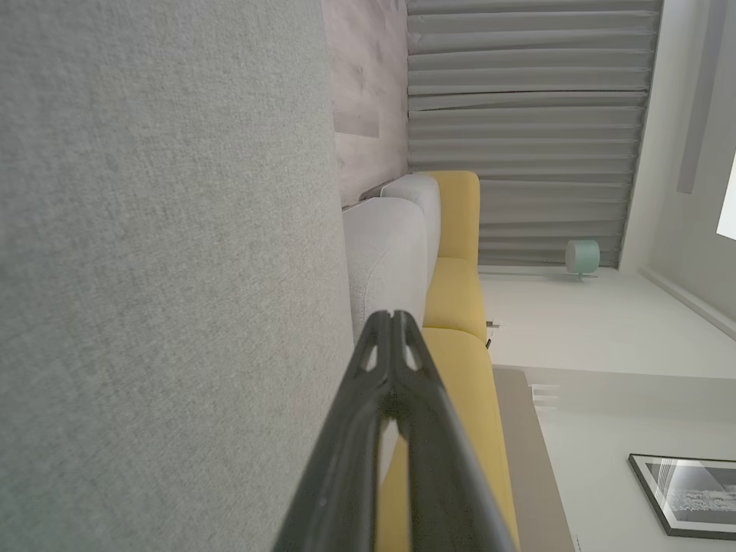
How far away does the spot at pixel 89,392 sit from the point where this was shot? (in cm)
=> Estimated at 11.7 centimetres.
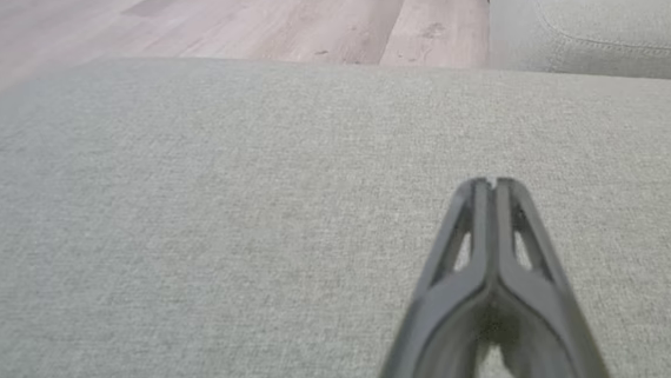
How far away does the spot at pixel 227,312 sit from the point where this was shot? (in cm)
=> Estimated at 22.3 centimetres.
